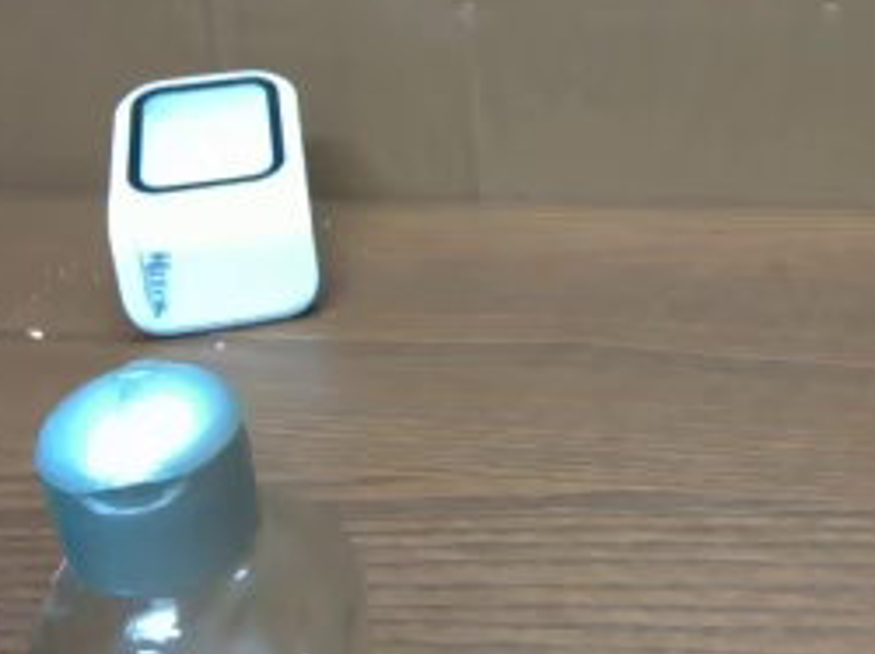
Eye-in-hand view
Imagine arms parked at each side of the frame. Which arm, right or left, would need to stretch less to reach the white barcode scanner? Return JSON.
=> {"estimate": "left"}
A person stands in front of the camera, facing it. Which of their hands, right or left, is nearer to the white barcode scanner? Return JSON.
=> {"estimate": "right"}
